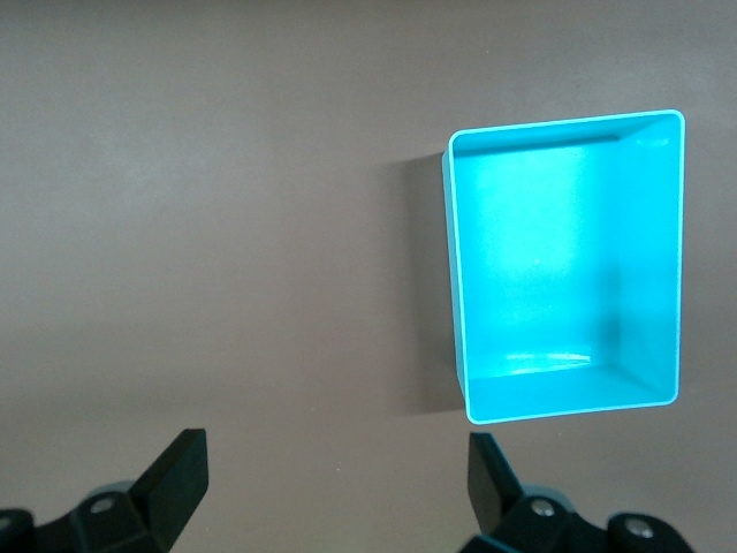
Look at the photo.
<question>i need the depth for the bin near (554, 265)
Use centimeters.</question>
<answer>57.6cm</answer>
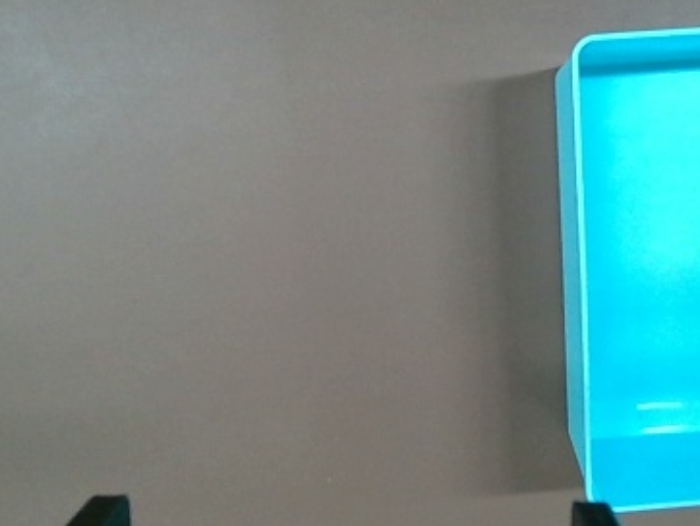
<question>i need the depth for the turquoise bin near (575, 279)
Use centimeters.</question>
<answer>52.3cm</answer>
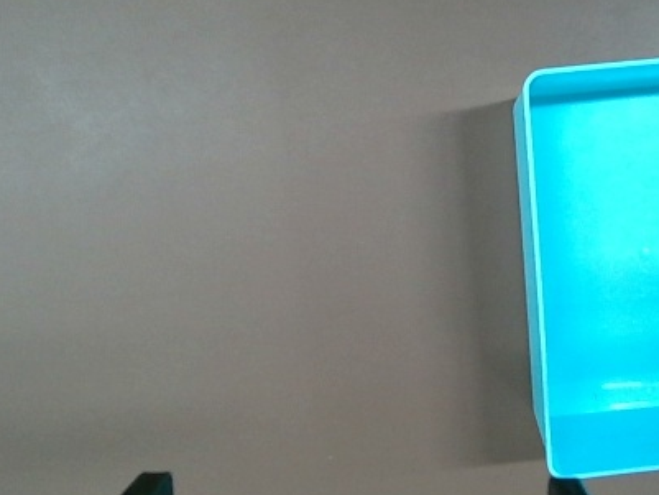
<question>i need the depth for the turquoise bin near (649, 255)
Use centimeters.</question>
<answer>55.5cm</answer>
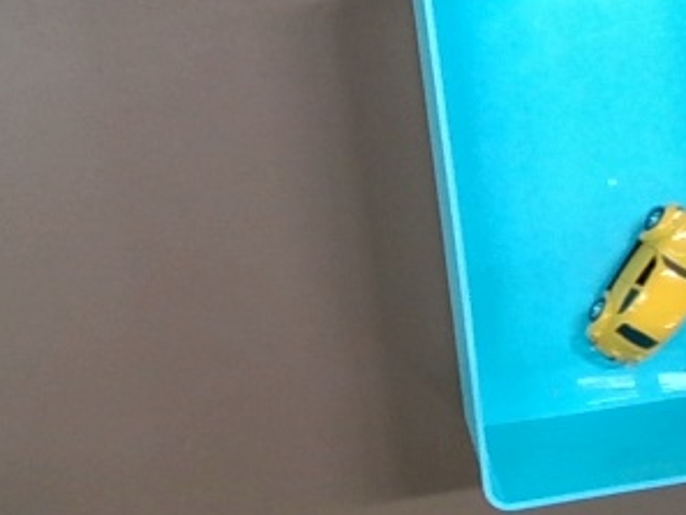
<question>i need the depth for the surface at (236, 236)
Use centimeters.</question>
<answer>58.1cm</answer>
